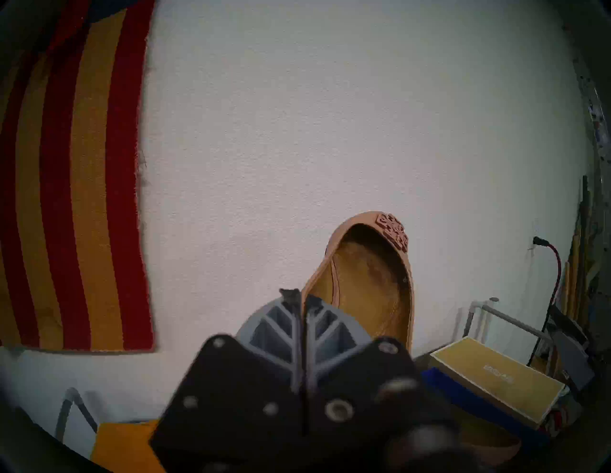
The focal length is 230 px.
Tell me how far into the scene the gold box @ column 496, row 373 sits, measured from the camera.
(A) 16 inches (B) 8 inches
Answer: A
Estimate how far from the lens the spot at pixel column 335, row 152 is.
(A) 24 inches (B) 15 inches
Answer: B
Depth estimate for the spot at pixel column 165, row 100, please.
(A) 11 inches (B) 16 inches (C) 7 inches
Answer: A
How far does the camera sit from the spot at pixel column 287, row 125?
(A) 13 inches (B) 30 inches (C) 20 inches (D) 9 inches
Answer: A
